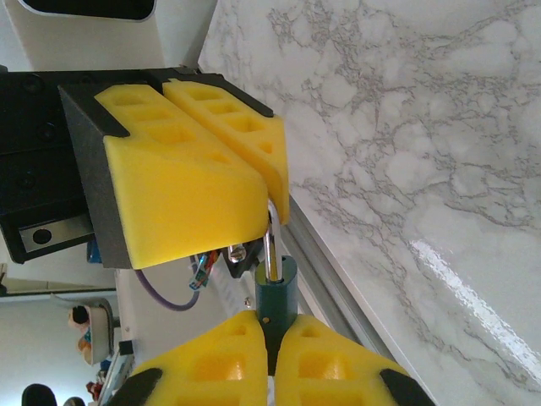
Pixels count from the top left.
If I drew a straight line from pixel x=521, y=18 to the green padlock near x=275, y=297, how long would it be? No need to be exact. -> 0.18 m
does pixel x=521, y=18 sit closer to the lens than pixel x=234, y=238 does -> No
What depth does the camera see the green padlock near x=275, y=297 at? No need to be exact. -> 0.08 m
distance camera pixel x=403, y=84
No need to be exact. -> 0.21 m
